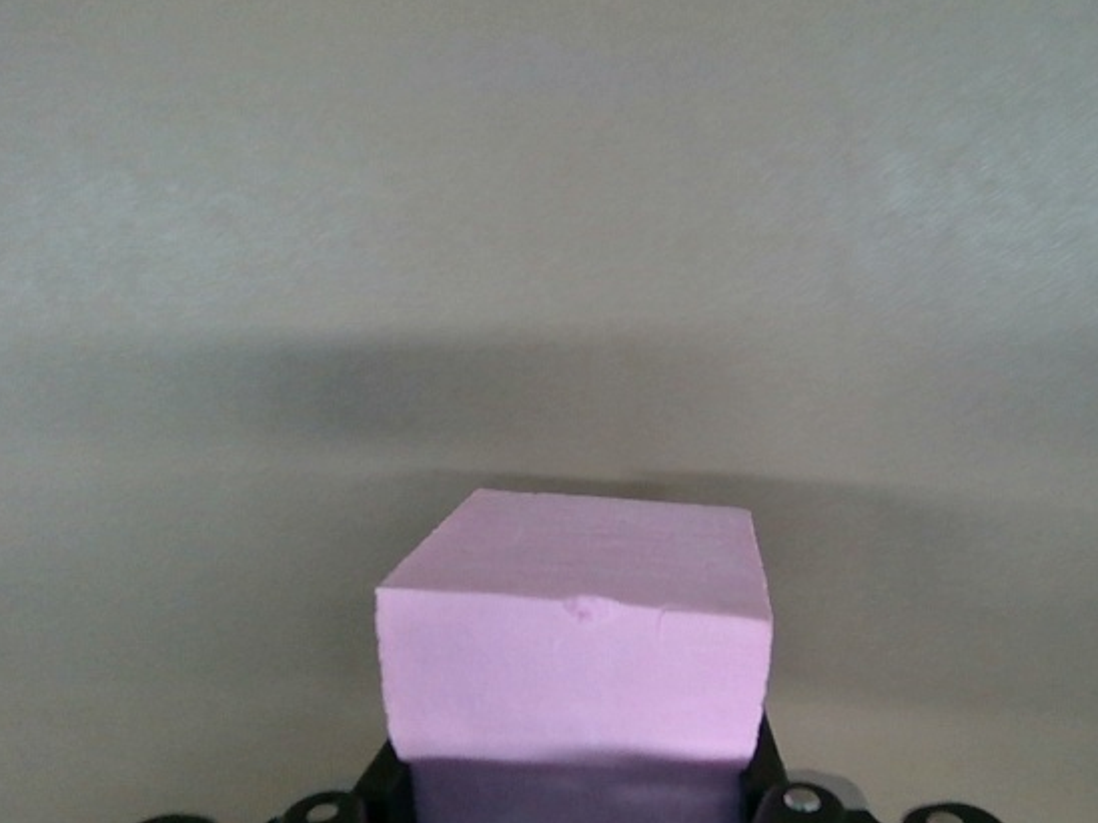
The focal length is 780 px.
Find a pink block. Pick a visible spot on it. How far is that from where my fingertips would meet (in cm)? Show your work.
Where the fingertips would meet: at (586, 725), depth ≈ 16.4 cm
Pink block: at (578, 641), depth ≈ 11.6 cm
Forward = object depth - fingertip depth = 11.6 - 16.4 = -4.8 cm
Right of the fingertips ≈ 0.2 cm
Down from the fingertips ≈ -3.0 cm
Distance = √(forward² + right² + down²) = √((-4.8)² + 0.2² + (-3.0)²) = 5.7 cm
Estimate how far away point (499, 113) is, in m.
0.21
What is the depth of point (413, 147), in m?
0.22
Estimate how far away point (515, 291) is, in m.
0.22
